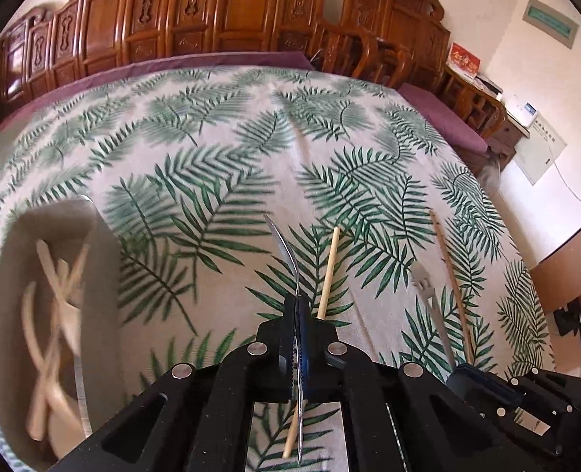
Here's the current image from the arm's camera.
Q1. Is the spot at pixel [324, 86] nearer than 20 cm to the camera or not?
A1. no

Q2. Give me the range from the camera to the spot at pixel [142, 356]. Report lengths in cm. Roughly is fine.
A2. around 13 cm

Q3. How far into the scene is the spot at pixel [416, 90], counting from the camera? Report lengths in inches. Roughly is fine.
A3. around 37 in

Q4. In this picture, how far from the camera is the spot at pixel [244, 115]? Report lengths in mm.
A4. around 308 mm

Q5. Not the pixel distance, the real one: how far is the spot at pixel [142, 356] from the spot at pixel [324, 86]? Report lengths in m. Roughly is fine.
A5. around 0.52 m

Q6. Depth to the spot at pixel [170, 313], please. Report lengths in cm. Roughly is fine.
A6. around 15 cm

